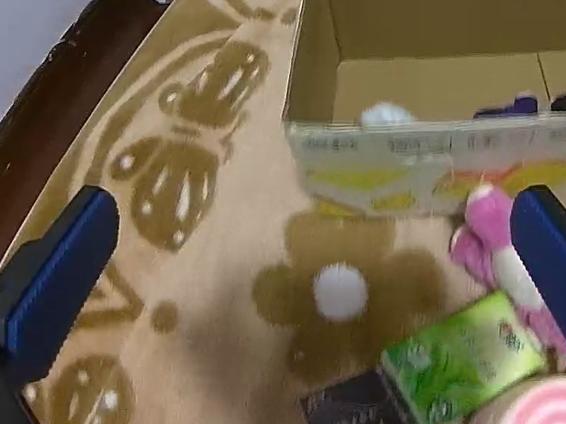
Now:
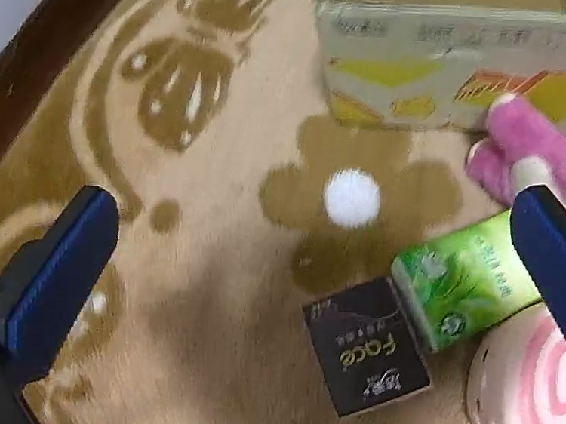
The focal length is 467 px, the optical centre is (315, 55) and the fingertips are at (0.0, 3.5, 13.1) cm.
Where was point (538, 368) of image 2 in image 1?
out of view
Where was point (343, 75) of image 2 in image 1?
[321, 183]
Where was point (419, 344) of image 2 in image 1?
out of view
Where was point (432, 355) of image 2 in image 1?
out of view
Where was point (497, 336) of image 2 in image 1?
[484, 416]
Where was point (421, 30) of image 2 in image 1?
[390, 144]
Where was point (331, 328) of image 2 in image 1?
[327, 418]
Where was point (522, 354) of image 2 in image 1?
out of view
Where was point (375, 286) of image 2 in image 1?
[365, 378]
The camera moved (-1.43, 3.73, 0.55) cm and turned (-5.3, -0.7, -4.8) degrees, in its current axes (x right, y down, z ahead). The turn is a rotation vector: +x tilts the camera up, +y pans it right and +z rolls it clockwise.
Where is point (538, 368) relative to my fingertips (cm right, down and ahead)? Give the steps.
In image 1: out of view, so can't triangulate
Depth by eye ≈ 14.7 cm
Right of the camera ≈ 9.4 cm
Down from the camera ≈ 13.2 cm
Offset = (right, down, depth) - fingertips = (9.4, 13.2, 14.7) - (0.0, 3.5, 13.1) = (9.4, 9.7, 1.6) cm
Between the fingers? no
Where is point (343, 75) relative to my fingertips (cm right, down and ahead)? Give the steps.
In image 1: (321, 183)
Lens distortion: small
Corrected for the turn = (321, 183) rotated by (5.3, 0.7, 4.8) degrees = (318, 138)
Shift in y = 138 - 75 = 63 px
Pixels from centre = 138 - 55 = 83 px
Depth = (focal length * move down - pixels from centre * move ahead) / shift = (467 * 3.73 - 83 * 0.55) / 63 = (1741.91 - 45.65) / 63 = 1696.26 / 63 = 26.9 cm
Right of the camera = (x - centre x) * depth / focal length = (343 - 315) * 26.9 / 467 = 1.6 cm
Down from the camera = (y - centre y) * depth / focal length = (75 - 55) * 26.9 / 467 = 1.2 cm
Offset = (right, down, depth) - fingertips = (1.6, 1.2, 26.9) - (0.0, 3.5, 13.1) = (1.6, -2.3, 13.8) cm
Between the fingers? no
